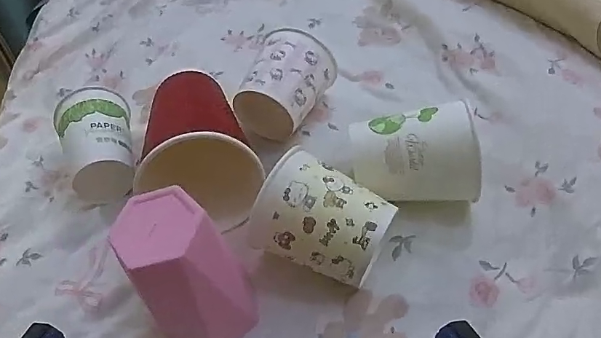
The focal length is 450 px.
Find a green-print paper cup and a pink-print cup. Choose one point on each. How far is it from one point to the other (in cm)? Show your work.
Green-print paper cup: at (97, 145), depth: about 33.1 cm
Pink-print cup: at (288, 79), depth: about 32.5 cm
Offset in the image plane: about 15.4 cm
Depth offset = 33.1 - 32.5 = 0.6 cm
Straight-line distance = sqrt(offset in the image plane^2 + depth offset^2) = sqrt(15.4^2 + 0.6^2) = 15.4 cm
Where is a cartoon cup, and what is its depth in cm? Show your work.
Location: (321, 221)
Edge pixels: (261, 189), (380, 248)
Span in the image = sqrt((380 - 261)^2 + (248 - 189)^2) = 133 px
True span: about 7.3 cm
Depth = focal length * true span / span in the image = 450 * 7.3 / 133 = 24.7 cm
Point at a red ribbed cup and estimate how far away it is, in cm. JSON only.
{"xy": [193, 145], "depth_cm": 27.1}
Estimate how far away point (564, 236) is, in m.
0.242
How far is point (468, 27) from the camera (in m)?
0.376
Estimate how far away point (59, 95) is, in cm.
47.5
